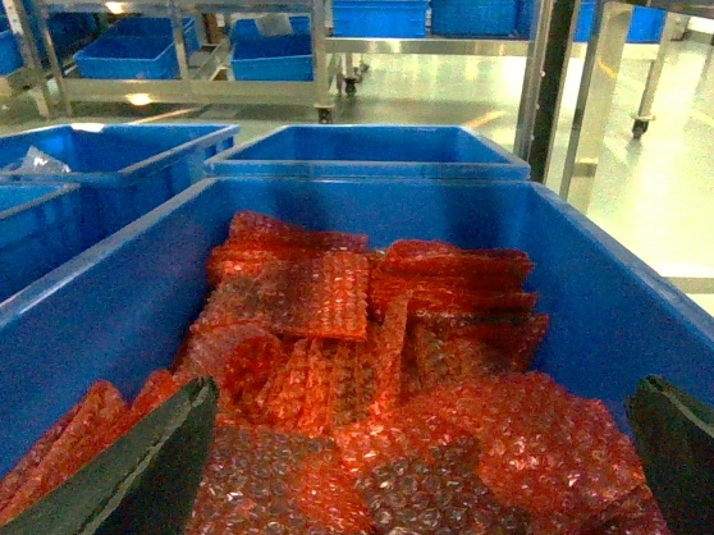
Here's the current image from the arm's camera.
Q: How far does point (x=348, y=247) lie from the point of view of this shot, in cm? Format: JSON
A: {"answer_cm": 51.7}
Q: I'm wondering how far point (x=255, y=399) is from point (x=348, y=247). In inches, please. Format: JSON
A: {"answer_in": 9.1}
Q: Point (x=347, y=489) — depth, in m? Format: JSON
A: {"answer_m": 0.252}
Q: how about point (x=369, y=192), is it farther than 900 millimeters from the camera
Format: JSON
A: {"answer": false}
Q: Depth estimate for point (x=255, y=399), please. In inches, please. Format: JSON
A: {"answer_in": 12.5}
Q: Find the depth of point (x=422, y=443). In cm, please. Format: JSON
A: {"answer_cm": 26.8}
